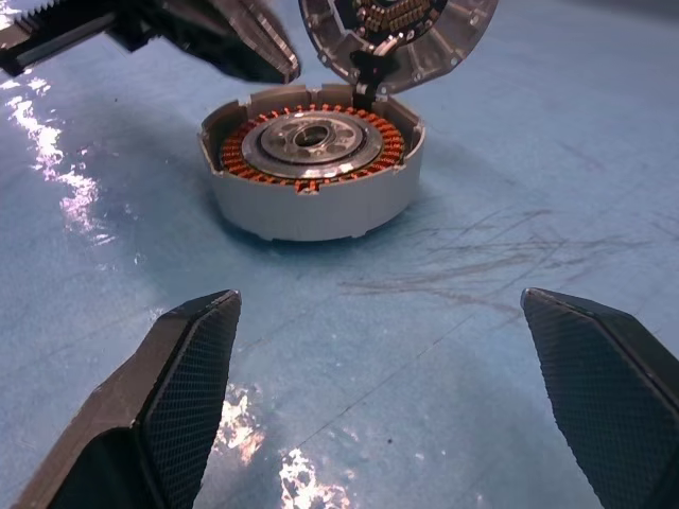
how much farther the surface at (289, 451) is than the surface at (158, 374) ... 4.9 centimeters
nearer the camera, the surface at (201, 334) or the surface at (444, 48) ... the surface at (201, 334)
more distant of the surface at (73, 142) / the surface at (342, 129) ... the surface at (73, 142)
the surface at (344, 151) depth (from camera) ... 17.2 centimeters
the surface at (201, 334) distance from the surface at (342, 129) ... 13.0 centimeters
dist the surface at (289, 451) to the surface at (344, 151) ... 11.3 centimeters
